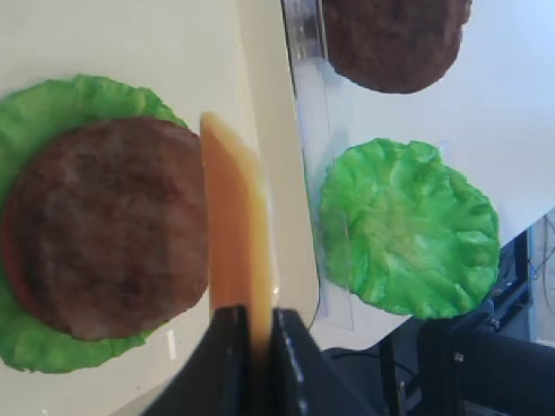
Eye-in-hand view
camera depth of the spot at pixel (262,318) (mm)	103
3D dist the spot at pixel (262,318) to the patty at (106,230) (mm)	120
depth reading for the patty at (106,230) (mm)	205
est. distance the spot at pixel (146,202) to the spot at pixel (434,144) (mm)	311
